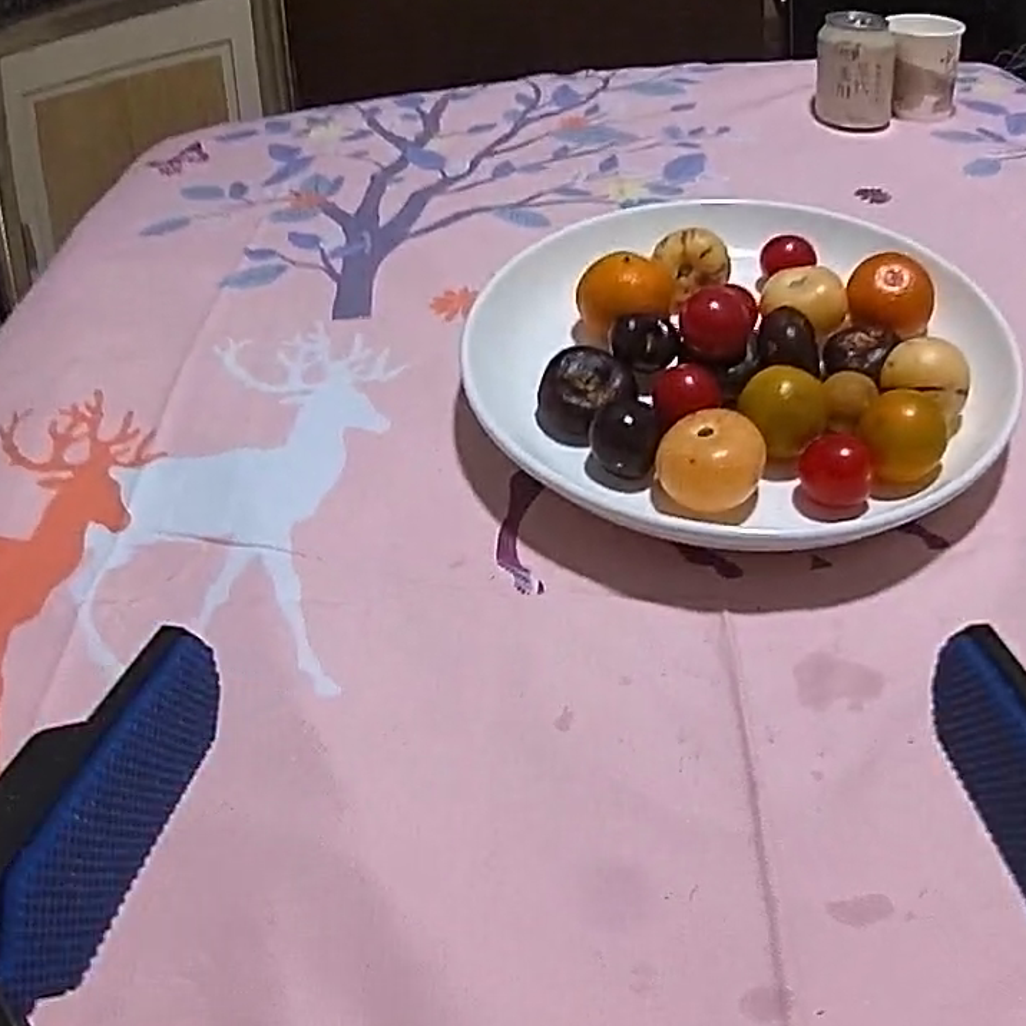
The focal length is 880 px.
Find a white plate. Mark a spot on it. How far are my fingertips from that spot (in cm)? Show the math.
Where the fingertips would meet: pixel (570, 622), depth ≈ 13.1 cm
White plate: pixel (526, 311), depth ≈ 43.9 cm
Forward = object depth - fingertip depth = 43.9 - 13.1 = 30.8 cm
Right of the fingertips ≈ -2.3 cm
Down from the fingertips ≈ -7.5 cm
Straight-line distance = sqrt(forward^2 + right^2 + down^2) = sqrt(30.8^2 + (-2.3)^2 + (-7.5)^2) = 31.8 cm
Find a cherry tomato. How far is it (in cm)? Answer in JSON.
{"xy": [717, 318], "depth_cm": 38.4}
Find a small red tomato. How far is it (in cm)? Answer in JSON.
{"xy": [837, 460], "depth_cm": 32.6}
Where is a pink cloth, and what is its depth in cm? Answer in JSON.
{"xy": [566, 836], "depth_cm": 24.4}
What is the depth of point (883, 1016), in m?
0.18
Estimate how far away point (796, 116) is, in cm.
70.0
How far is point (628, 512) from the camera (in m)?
0.31
